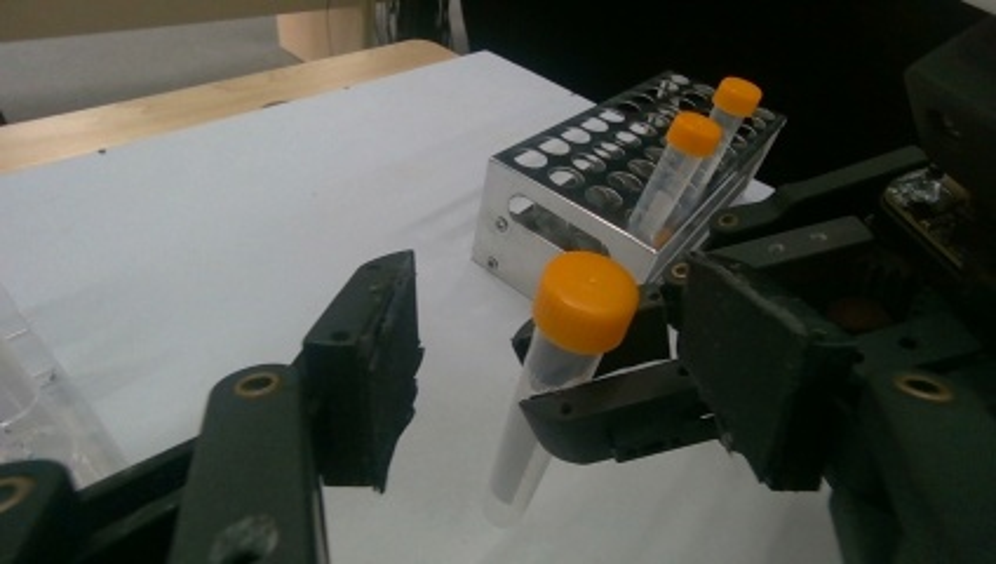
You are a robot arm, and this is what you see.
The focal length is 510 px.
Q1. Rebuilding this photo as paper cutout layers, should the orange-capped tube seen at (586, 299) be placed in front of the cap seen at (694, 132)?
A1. yes

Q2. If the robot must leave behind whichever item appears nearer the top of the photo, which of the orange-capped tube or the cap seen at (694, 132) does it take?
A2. the orange-capped tube

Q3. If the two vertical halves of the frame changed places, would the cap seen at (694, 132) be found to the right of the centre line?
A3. no

